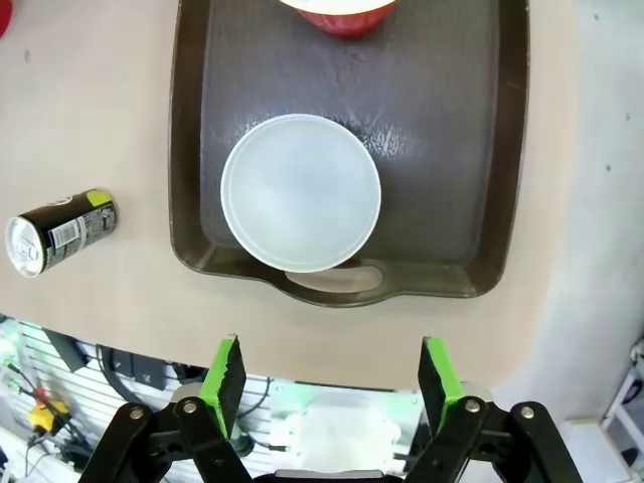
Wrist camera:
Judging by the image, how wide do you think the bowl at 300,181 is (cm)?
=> about 11.5 cm
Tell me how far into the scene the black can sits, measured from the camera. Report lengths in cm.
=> about 23.4 cm
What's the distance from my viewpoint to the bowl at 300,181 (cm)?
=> about 29.0 cm
